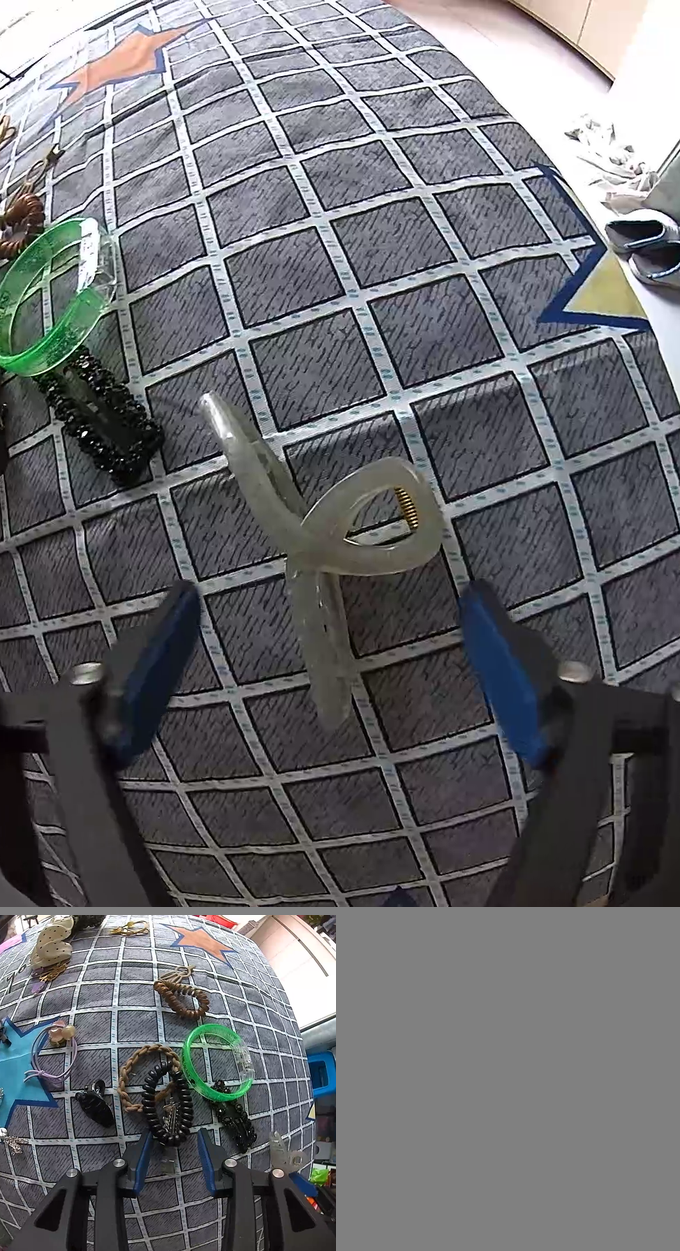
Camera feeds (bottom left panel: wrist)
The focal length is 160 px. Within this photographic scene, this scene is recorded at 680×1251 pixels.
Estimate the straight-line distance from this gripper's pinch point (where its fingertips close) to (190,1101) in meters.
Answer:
0.030

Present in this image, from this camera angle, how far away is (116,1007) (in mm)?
138

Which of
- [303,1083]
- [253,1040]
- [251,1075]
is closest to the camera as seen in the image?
[251,1075]

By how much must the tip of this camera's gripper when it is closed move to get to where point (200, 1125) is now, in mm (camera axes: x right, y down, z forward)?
(24, -4, 13)

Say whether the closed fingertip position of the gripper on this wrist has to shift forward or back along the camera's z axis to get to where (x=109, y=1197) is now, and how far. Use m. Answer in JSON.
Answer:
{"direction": "back", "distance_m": 0.081}

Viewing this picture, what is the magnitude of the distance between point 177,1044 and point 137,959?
13.1 cm

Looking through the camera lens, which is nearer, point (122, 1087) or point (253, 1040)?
point (122, 1087)

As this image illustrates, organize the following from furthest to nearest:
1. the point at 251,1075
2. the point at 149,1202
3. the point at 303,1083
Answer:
the point at 303,1083 > the point at 251,1075 > the point at 149,1202

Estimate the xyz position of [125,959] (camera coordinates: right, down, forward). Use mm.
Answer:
(-54, -156, 151)

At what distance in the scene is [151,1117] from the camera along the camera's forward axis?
11.9cm

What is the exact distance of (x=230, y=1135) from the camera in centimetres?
14.5

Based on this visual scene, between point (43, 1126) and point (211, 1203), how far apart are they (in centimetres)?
18.2

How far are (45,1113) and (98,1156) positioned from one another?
6.0cm

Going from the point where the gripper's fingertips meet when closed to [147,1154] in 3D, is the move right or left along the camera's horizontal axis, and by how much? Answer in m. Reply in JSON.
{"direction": "left", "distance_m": 0.018}

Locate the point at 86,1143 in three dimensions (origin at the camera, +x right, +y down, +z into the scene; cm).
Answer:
(-6.8, 4.8, 11.2)

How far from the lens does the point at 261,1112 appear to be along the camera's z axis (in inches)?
6.43

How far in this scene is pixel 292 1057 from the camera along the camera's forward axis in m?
0.202

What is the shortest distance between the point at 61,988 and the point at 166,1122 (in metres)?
0.183

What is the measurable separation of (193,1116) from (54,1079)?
0.391 feet

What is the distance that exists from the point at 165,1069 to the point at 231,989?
6.38 inches

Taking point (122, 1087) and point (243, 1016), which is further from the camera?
point (243, 1016)

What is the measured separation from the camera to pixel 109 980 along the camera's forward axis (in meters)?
0.141

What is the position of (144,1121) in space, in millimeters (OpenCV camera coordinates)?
(-19, 31, 129)

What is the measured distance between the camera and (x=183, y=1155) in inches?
5.18

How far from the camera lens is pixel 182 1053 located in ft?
0.449

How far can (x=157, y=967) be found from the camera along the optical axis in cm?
15.9
